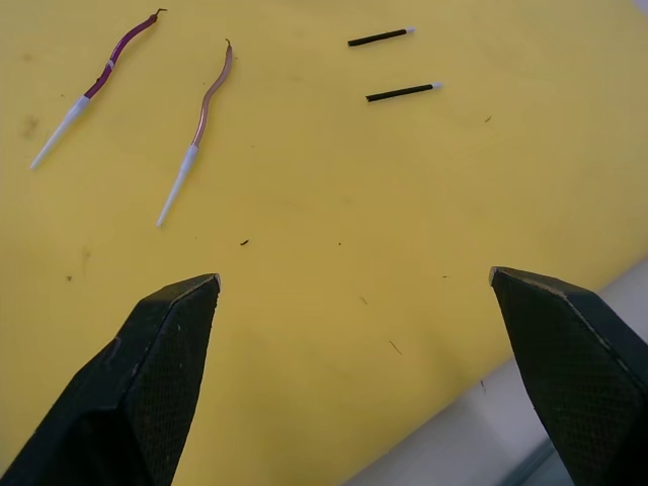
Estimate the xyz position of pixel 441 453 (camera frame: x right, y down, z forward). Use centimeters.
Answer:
(4.8, 8.5, 15.6)

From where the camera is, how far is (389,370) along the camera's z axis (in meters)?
0.160

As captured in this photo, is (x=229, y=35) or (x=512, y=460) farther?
(x=229, y=35)

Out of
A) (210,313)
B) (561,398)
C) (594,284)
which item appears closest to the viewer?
(561,398)

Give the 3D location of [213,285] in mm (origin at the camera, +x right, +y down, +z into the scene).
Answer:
(-27, 12, 99)

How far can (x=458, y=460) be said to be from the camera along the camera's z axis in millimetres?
157

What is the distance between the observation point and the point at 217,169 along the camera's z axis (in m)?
0.185

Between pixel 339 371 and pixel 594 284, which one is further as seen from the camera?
pixel 594 284

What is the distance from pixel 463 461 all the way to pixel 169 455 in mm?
132

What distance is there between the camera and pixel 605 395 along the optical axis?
0.207 ft

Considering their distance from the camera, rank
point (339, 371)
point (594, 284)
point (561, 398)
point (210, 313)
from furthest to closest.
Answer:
point (594, 284), point (339, 371), point (210, 313), point (561, 398)

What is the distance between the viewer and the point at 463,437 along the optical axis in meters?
0.161

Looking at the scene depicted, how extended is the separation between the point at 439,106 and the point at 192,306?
196 mm

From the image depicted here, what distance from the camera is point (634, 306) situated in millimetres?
204

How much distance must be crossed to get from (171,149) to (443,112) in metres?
0.149

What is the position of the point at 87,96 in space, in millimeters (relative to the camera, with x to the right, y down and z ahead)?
(-111, -67, 188)

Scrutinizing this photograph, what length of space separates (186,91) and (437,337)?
168 mm

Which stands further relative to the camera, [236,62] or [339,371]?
[236,62]

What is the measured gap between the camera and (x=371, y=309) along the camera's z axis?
0.552 feet

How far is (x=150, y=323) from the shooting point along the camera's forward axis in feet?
0.226

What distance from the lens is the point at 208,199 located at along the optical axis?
0.177m

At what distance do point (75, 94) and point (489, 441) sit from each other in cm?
24.4

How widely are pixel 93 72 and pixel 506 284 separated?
209 mm
